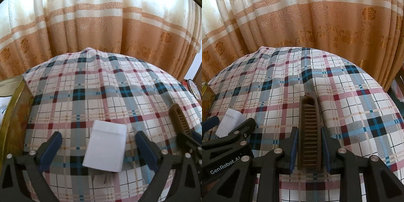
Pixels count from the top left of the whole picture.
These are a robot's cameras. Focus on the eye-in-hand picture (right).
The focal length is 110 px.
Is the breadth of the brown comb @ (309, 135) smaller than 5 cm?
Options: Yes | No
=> Yes
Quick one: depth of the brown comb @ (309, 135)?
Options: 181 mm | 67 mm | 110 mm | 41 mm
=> 110 mm
